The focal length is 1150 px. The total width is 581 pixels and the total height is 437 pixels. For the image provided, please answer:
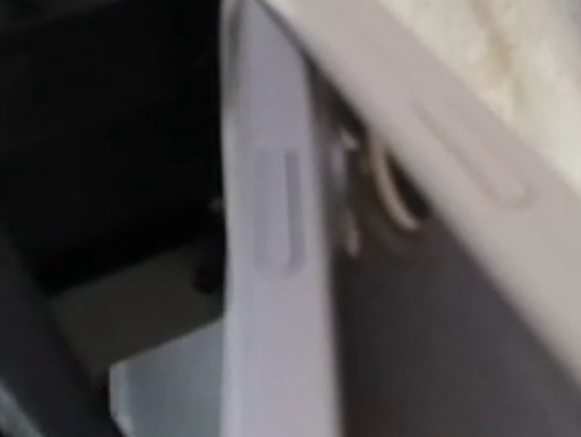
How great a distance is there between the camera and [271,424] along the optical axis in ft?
0.245

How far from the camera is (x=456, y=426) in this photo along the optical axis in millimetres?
96

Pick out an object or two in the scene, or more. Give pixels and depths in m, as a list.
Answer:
- phone [275,282]: 0.087 m

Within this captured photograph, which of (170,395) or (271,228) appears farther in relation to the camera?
(170,395)

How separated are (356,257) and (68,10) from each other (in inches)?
2.87

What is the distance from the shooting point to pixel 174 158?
0.618 ft

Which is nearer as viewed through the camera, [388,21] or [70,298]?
[388,21]

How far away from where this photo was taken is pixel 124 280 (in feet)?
0.617

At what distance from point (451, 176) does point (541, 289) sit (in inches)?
0.59

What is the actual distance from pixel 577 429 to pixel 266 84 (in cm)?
4.8

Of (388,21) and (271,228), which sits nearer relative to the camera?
(271,228)

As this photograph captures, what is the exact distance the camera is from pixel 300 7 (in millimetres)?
119

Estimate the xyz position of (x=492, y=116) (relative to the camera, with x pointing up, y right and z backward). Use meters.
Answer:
(0.009, 0.018, -0.100)

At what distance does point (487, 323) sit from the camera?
8.8 cm

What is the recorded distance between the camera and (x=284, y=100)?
0.108 meters

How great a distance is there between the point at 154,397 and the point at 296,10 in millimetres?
664

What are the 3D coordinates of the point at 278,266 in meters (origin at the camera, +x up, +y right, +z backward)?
(-0.004, -0.001, -0.088)

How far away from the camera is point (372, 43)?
0.111 meters
